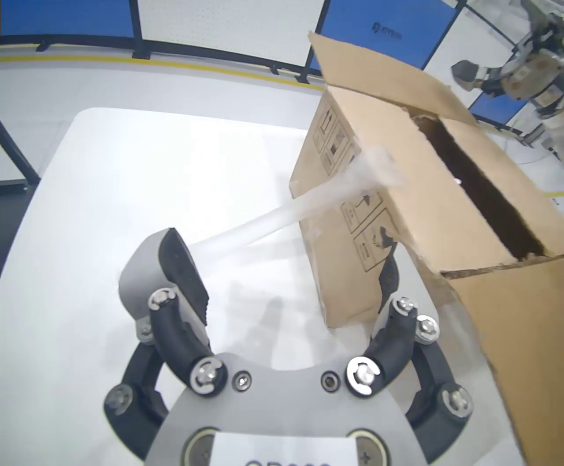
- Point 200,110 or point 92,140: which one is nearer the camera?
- Point 92,140.
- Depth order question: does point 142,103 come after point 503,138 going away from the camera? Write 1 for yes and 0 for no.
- 0
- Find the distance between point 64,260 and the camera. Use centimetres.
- ~21.0 cm.
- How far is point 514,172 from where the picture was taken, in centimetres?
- ~27.4 cm.
